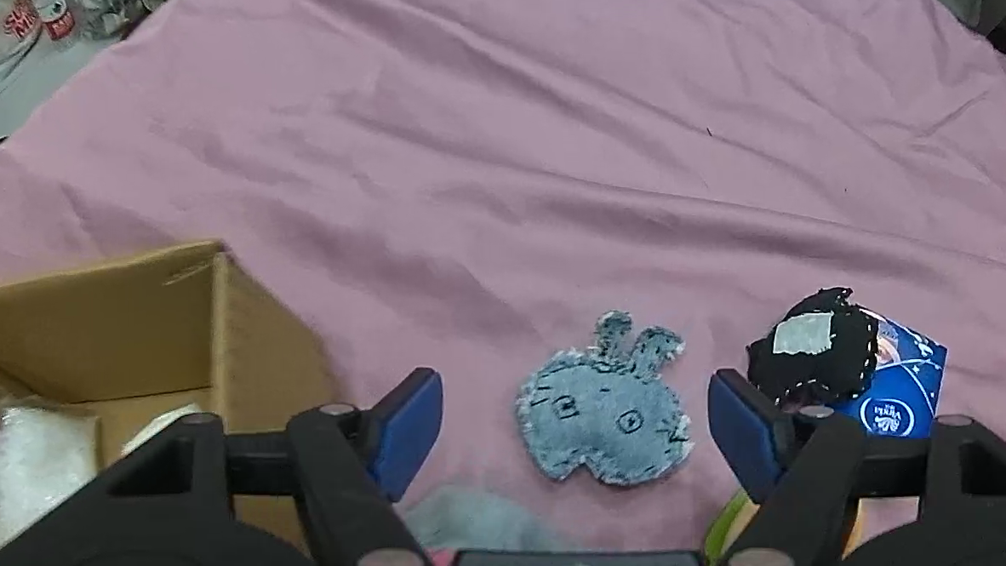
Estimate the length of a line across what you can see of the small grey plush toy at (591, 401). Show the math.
Real span ≈ 6.0 cm
Edge pixels: (517, 408), (675, 394)
Apparent span = √((675 − 517)² + (408 − 394)²) = 159 px
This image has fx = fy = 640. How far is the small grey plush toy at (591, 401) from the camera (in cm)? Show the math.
Distance = focal length × real span ÷ apparent span = 640 × 6.0 ÷ 159 = 24.2 cm
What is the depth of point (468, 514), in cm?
16.0
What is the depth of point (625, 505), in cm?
21.8
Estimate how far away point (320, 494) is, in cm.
7.2
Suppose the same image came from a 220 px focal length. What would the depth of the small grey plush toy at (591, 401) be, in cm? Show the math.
Distance = focal length × real span ÷ apparent span = 220 × 6.0 ÷ 159 = 8.3 cm
